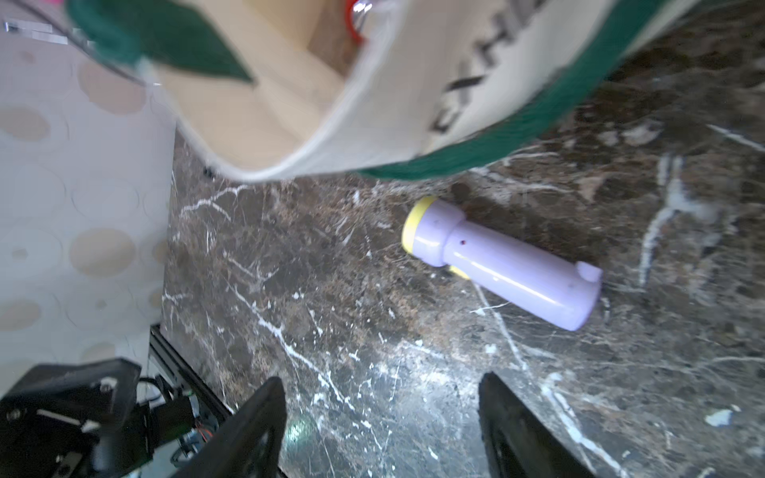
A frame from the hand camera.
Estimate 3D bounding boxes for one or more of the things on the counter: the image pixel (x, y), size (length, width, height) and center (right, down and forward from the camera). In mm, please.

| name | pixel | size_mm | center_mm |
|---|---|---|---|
| purple toy flashlight | [563, 294] | [116, 40, 45] | [77, 11, 185] |

